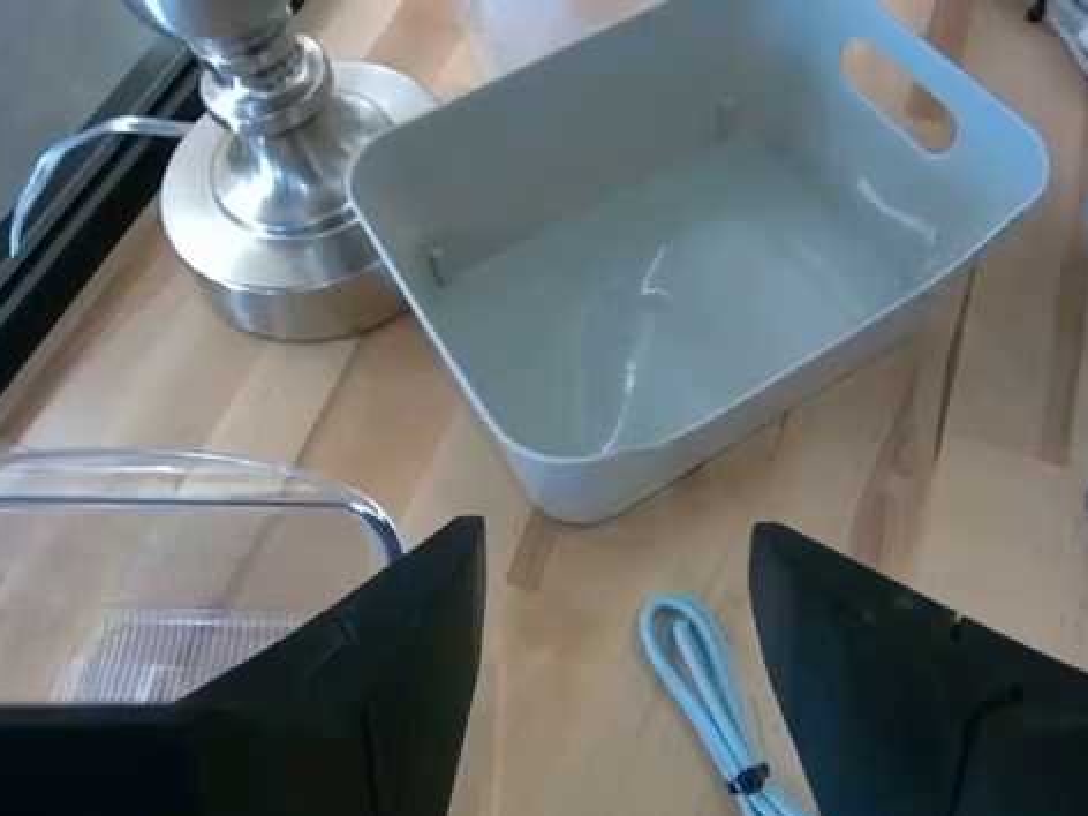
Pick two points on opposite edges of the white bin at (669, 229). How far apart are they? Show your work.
Real span ≈ 20.4 cm
Edge pixels: (446, 356), (942, 58)
Span in the image = √((942 - 446)² + (356 - 58)²) = 579 px
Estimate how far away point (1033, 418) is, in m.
0.276
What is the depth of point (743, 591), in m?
0.256
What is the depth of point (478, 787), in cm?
23.6
